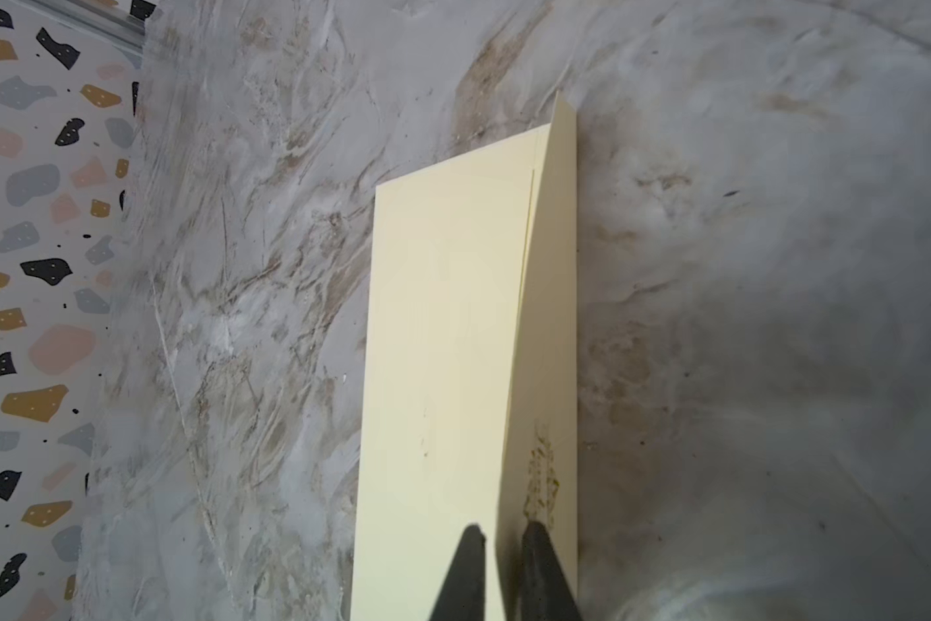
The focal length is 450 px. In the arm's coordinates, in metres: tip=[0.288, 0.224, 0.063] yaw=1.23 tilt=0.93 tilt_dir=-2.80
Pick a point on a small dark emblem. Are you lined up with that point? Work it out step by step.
Small dark emblem: pixel (541, 477)
Where the gripper would land if it went straight down: (603, 503)
Error right in the picture ≈ -0.001 m
Error up in the picture ≈ 0.010 m
Picture right, in the arm's axes = (cos(yaw), sin(yaw)) = (cos(1.23), sin(1.23)) = (0.334, 0.942)
Picture up, in the arm's axes = (-sin(yaw), cos(yaw)) = (-0.942, 0.334)
Move = error right × picture right + error up × picture up = -0.001 × (0.334, 0.942) + 0.010 × (-0.942, 0.334) = (-0.010, 0.002) m
Target = tip + move = (0.288, 0.224) + (-0.010, 0.002) = (0.278, 0.226) m
Length of the move = √((-0.010)² + 0.002²) = 0.010 m
Lined up (within 0.02 m)? 0.010 < 0.02, so yes
